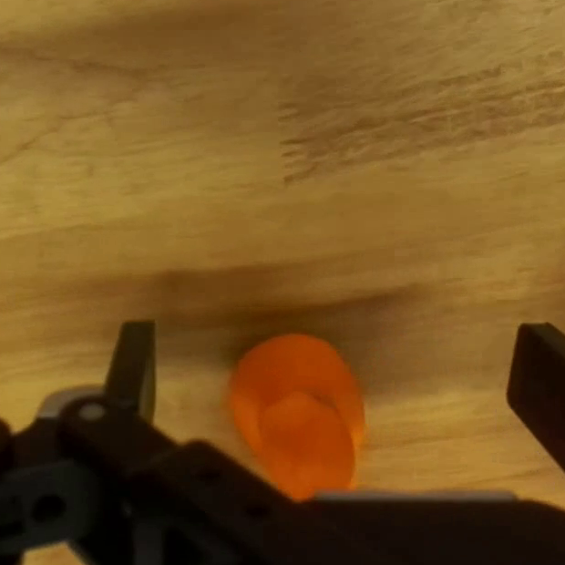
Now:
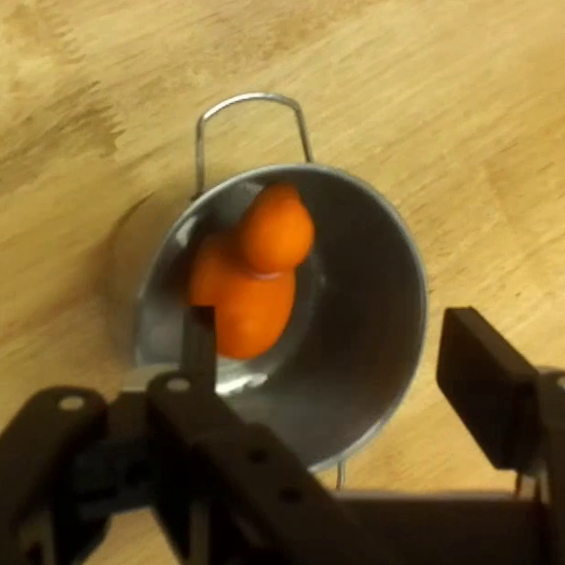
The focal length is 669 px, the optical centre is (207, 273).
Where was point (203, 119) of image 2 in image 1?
out of view
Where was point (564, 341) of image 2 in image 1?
out of view
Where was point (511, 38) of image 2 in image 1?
out of view
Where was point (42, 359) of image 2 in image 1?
[530, 321]
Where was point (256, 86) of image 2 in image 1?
out of view
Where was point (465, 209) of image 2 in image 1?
out of view
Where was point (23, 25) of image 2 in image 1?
out of view
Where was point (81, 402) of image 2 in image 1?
on the gripper
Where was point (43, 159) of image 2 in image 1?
out of view
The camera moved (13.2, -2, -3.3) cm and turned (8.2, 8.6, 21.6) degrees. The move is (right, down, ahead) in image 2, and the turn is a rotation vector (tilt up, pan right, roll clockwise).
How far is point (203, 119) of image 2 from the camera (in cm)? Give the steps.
Match in image 1: out of view, so can't triangulate
Depth by eye ~ 24.8 cm
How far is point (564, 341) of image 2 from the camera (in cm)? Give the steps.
Match in image 1: out of view, so can't triangulate
Depth by eye ~ 30.7 cm
